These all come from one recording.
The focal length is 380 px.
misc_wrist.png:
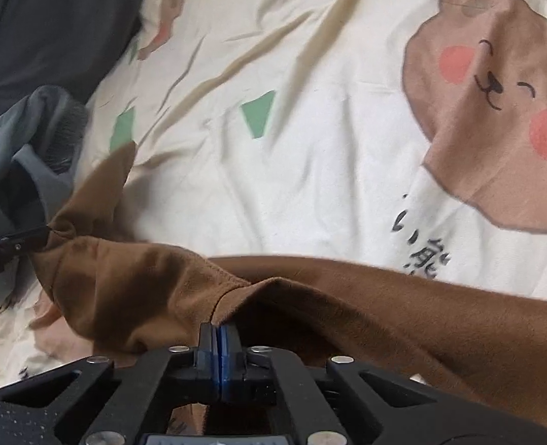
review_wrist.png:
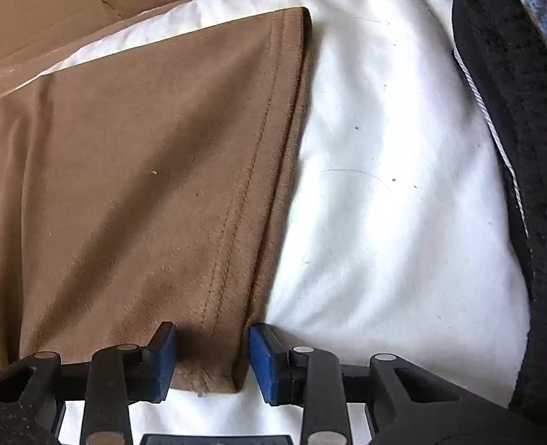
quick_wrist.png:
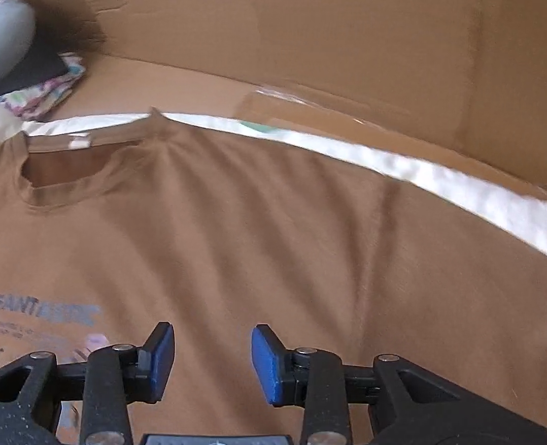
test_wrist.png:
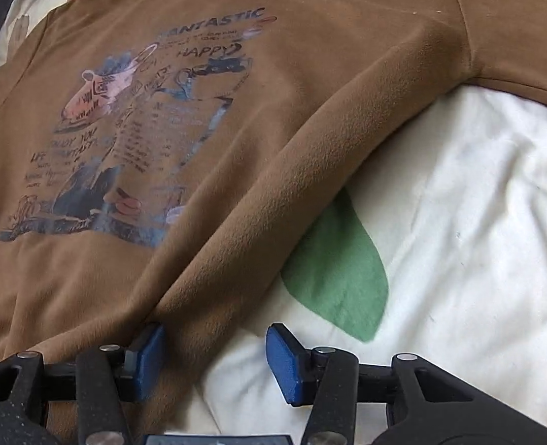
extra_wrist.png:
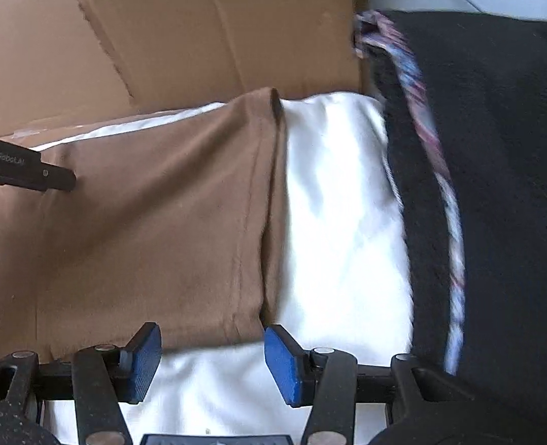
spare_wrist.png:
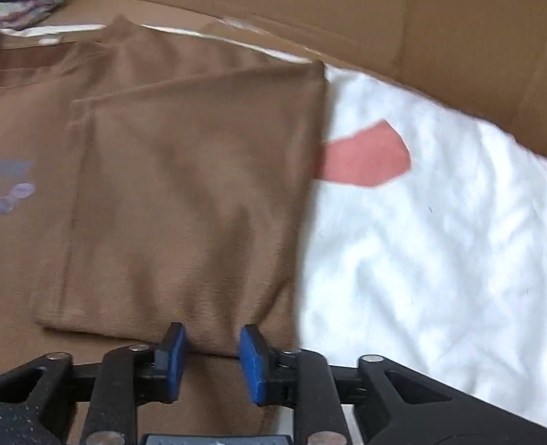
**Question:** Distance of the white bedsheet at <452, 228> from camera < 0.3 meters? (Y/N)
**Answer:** Y

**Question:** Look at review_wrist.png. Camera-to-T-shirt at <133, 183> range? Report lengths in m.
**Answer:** Roughly 0.180 meters from the viewpoint.

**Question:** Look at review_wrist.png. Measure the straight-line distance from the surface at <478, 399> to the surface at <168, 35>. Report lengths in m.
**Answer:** My estimate is 0.247 meters.

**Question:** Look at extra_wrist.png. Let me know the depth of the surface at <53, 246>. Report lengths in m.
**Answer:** Approximately 0.231 meters.

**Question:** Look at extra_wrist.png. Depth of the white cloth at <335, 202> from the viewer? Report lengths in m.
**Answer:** The camera is 0.227 meters from the white cloth at <335, 202>.

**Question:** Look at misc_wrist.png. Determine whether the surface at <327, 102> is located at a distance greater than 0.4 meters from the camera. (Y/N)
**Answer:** N

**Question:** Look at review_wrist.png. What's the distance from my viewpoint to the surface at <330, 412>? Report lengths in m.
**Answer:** The depth is 0.067 meters.

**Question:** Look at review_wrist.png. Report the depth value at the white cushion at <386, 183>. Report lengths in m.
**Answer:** About 0.158 meters from the camera.

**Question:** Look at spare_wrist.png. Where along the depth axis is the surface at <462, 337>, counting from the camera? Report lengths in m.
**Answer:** The surface at <462, 337> sits about 0.173 meters away.

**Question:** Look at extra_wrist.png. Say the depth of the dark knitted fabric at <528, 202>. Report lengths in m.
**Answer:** Roughly 0.099 meters from the viewpoint.

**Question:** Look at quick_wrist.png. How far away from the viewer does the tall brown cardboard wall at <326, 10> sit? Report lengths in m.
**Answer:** It's about 0.291 meters away.

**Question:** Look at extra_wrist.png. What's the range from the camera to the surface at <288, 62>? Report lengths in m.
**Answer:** That's 0.303 meters.

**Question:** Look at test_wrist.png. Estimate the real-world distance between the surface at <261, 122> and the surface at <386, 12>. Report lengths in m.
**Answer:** Just about 0.142 meters.

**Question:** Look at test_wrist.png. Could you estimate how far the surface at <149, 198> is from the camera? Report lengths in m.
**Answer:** 0.217 meters, roughly.

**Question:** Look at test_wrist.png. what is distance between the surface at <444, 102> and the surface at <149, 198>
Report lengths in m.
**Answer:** Just about 0.186 meters.

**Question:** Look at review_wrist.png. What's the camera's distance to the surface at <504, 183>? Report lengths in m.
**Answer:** The depth is 0.136 meters.

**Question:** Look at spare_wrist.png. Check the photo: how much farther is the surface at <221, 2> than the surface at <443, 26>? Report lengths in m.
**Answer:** 0.124 meters farther.

